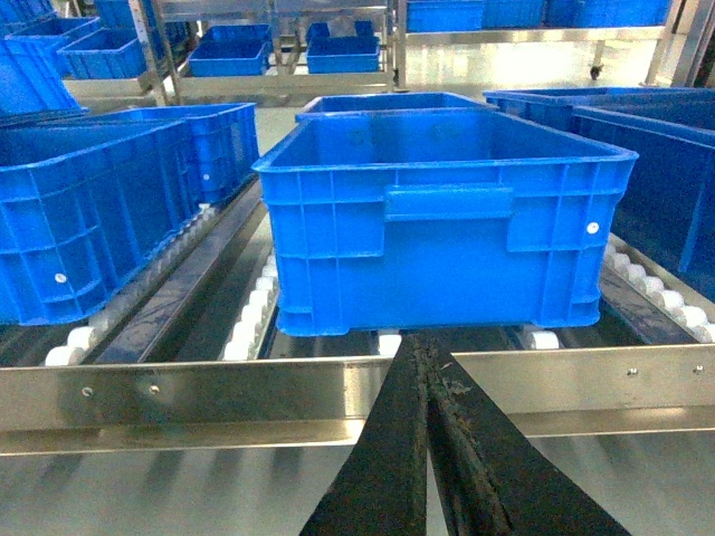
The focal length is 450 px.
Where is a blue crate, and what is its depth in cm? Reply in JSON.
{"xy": [428, 218], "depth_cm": 35.7}
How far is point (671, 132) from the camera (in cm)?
53.0
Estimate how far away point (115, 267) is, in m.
0.520
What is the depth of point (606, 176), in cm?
36.7
